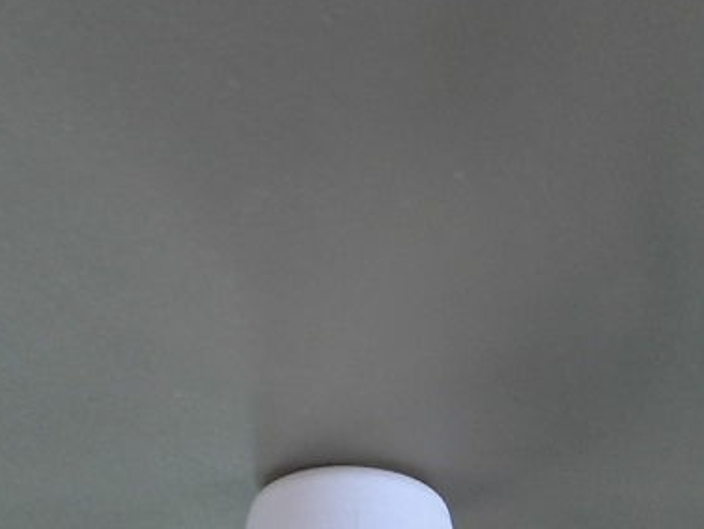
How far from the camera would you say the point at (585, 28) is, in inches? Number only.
5.0

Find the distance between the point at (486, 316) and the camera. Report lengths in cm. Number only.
18.6

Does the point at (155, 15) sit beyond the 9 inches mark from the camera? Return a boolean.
False

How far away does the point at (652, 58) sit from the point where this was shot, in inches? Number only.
5.2

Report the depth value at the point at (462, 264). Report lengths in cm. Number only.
17.1

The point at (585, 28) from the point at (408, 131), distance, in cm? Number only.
3.2

